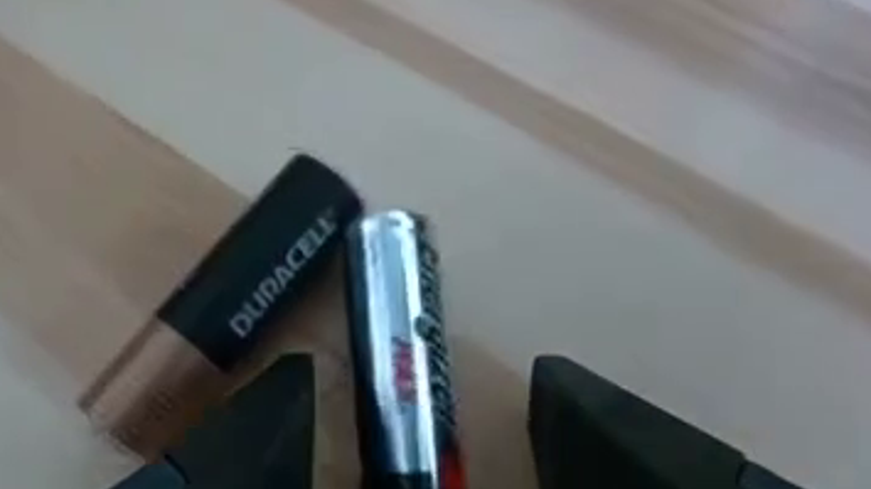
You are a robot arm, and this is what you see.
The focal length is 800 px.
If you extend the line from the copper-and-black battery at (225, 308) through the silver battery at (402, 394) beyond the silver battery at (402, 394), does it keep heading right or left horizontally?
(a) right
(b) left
a
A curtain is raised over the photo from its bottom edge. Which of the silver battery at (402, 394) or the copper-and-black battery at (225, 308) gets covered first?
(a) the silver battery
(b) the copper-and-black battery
a
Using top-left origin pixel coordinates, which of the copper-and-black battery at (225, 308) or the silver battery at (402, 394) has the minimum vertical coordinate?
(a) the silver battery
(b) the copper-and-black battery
b
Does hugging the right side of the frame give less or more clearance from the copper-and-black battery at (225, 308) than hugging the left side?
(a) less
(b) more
b
